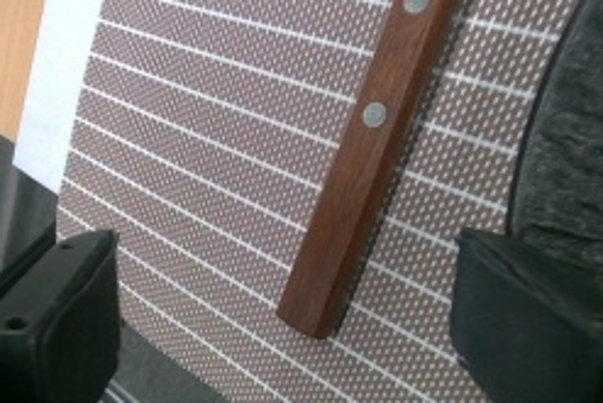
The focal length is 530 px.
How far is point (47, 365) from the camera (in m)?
0.069
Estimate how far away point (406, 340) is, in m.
0.138
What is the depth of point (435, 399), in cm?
13.4
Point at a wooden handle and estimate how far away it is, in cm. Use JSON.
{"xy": [369, 150], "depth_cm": 13.0}
